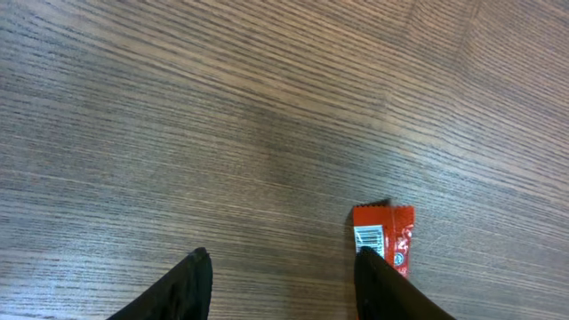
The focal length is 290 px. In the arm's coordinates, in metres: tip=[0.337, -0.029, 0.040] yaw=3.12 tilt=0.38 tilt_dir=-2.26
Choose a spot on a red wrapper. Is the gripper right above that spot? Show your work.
Red wrapper: pixel (382, 222)
Spot straight below the gripper: (258, 209)
Gap right in the picture ≈ 0.069 m
Gap up in the picture ≈ -0.012 m
Picture right, in the arm's axes = (cos(yaw), sin(yaw)) = (cos(3.12), sin(3.12)) = (-1.000, 0.022)
Picture up, in the arm's axes = (-sin(yaw), cos(yaw)) = (-0.022, -1.000)
Move = gap right × picture right + gap up × picture up = 0.069 × (-1.000, 0.022) + (-0.012) × (-0.022, -1.000) = (-0.069, 0.014) m
Goal = tip + move = (0.337, -0.029) + (-0.069, 0.014) = (0.268, -0.015) m
Distance to move = √((-0.069)² + 0.014²) = 0.070 m
Lined up (within 0.02 m)? 0.070 ≥ 0.02, so no
